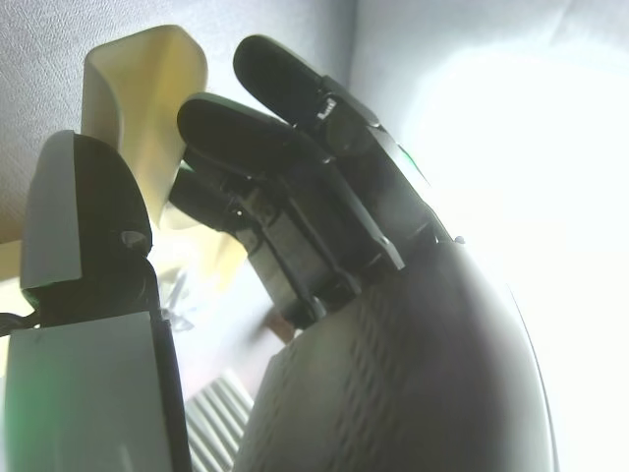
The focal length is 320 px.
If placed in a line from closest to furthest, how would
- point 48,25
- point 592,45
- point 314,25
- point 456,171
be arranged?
1. point 48,25
2. point 592,45
3. point 314,25
4. point 456,171

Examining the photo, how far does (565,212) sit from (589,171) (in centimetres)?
3.8

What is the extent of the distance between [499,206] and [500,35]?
0.127 metres

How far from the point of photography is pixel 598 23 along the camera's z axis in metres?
0.149

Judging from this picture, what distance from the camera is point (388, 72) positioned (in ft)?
0.819

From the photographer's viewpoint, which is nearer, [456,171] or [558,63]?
[558,63]

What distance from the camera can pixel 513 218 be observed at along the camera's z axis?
266 millimetres

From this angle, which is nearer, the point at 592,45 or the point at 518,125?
the point at 592,45

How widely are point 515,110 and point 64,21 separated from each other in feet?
0.769

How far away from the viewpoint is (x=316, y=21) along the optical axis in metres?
0.212

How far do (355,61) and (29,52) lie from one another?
213 millimetres

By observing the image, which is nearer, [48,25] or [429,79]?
[48,25]

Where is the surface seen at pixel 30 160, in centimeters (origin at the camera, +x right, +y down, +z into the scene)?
(-12.4, -3.7, 12.8)

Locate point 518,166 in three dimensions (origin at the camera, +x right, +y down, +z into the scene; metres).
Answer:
(0.131, -0.061, 0.234)

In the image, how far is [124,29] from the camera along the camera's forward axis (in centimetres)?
13.0

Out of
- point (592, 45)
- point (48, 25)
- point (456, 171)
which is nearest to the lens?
point (48, 25)

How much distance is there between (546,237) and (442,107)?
0.435ft

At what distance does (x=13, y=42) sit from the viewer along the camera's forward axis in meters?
0.106

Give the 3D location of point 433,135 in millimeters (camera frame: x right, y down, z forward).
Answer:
(79, -94, 262)

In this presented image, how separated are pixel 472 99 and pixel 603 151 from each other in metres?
0.086

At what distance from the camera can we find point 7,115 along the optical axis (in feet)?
0.377

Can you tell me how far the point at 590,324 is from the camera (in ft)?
0.967

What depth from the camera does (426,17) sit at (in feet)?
0.677
